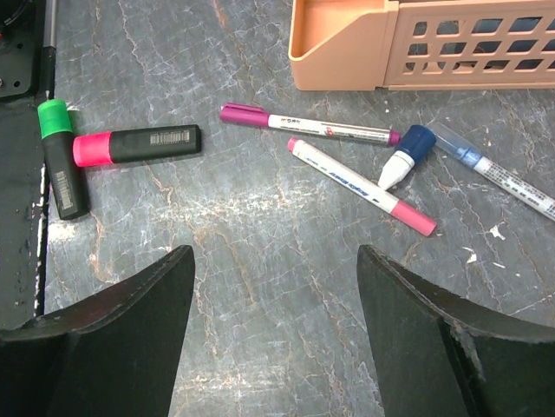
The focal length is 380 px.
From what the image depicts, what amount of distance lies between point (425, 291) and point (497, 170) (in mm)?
205

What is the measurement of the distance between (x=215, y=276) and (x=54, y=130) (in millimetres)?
187

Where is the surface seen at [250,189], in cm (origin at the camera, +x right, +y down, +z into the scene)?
(-2.1, -1.5, 29.5)

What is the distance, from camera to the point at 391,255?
0.267m

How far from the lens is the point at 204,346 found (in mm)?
275

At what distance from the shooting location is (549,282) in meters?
0.247

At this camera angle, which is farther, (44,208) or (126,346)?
(44,208)

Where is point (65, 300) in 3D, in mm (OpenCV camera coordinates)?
(-171, 74, 301)

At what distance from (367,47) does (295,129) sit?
3.11 inches

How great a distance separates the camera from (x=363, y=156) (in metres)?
0.285

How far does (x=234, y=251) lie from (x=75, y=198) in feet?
0.460

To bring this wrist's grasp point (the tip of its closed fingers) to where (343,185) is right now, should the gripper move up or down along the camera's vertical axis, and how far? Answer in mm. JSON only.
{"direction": "up", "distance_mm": 34}

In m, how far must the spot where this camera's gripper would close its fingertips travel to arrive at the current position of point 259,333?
0.142

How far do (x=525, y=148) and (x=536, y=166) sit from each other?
1.4 cm

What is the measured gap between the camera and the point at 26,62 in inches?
13.53

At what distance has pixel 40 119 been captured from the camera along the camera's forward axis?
325 mm

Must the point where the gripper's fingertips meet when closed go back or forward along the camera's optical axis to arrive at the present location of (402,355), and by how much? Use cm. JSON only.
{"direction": "back", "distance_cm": 5.5}

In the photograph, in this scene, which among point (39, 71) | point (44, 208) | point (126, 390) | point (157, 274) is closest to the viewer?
point (126, 390)

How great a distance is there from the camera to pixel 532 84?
10.69 inches

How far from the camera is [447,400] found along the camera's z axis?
0.070 m

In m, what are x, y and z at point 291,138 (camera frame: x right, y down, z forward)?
(0.011, -0.054, 0.288)

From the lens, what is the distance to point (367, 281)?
0.131 metres

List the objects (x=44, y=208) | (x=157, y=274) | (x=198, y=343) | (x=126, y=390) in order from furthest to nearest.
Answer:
(x=44, y=208)
(x=198, y=343)
(x=157, y=274)
(x=126, y=390)

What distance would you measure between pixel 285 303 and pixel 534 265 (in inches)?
6.77

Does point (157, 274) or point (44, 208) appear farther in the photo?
point (44, 208)

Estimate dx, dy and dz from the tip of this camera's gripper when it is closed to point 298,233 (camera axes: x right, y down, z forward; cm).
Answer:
(1.7, 0.1, 13.2)

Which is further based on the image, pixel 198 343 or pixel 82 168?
pixel 82 168
